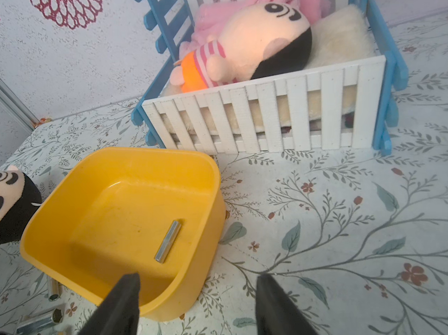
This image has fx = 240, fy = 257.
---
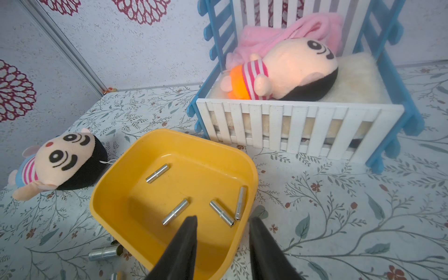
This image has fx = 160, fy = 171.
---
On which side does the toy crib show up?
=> right
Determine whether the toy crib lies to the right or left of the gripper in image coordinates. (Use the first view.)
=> right
